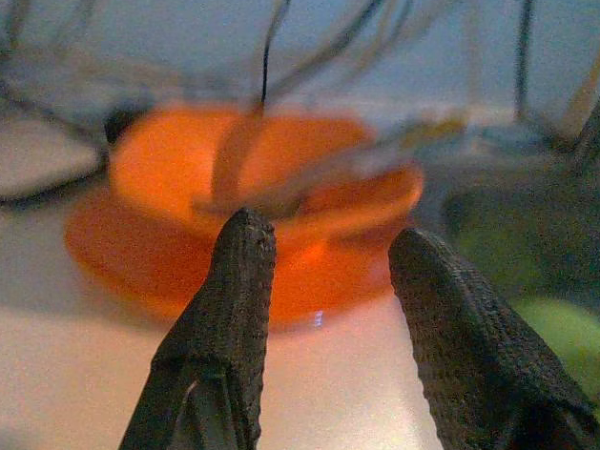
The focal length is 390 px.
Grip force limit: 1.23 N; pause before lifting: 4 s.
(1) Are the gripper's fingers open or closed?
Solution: The gripper's fingers are open, with a gap between them.
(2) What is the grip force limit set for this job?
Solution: 1.23 N
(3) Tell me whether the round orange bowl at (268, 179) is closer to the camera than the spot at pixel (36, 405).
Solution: no
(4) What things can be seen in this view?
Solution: Two dark gripper fingers, orange dishware on a pale table, some cables, and blurry green and dark items on the right.
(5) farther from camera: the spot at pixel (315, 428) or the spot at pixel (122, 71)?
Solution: the spot at pixel (122, 71)
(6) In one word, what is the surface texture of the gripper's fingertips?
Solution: Bumpy
